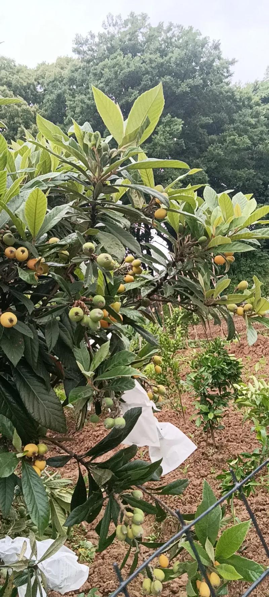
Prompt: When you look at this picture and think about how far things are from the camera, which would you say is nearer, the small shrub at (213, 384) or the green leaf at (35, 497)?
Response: the green leaf

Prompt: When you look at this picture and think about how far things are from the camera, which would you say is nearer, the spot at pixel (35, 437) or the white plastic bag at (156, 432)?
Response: the spot at pixel (35, 437)

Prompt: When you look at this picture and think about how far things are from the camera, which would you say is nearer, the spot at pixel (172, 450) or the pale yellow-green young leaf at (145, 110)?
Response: the pale yellow-green young leaf at (145, 110)

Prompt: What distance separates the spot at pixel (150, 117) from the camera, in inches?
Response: 54.6in

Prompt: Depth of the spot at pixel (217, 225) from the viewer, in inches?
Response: 66.6in

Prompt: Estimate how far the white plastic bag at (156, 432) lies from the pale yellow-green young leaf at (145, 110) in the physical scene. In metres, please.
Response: 1.189m

